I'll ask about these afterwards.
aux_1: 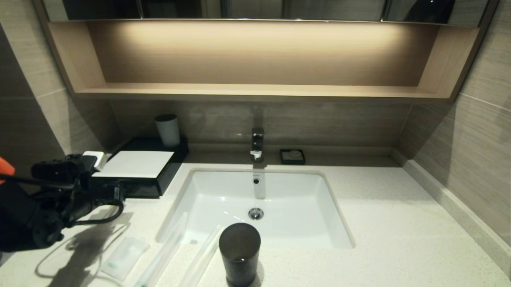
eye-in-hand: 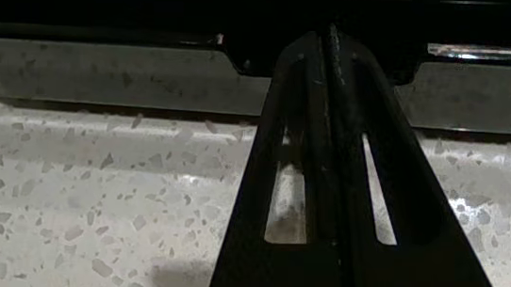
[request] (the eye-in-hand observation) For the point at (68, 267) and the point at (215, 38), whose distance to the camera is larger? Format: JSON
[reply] {"result": "point at (68, 267)"}
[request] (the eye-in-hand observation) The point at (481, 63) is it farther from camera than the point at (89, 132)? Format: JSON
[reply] {"result": false}
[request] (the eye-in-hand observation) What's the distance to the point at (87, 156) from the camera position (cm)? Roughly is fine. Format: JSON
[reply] {"result_cm": 20}
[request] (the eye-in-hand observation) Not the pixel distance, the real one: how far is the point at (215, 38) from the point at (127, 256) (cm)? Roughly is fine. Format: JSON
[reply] {"result_cm": 8}
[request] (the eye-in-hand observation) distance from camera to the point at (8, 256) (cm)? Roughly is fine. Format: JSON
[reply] {"result_cm": 19}
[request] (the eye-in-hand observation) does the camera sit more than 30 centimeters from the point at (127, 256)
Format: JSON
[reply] {"result": false}
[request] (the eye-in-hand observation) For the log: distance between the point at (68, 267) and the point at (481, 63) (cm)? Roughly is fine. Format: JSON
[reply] {"result_cm": 13}
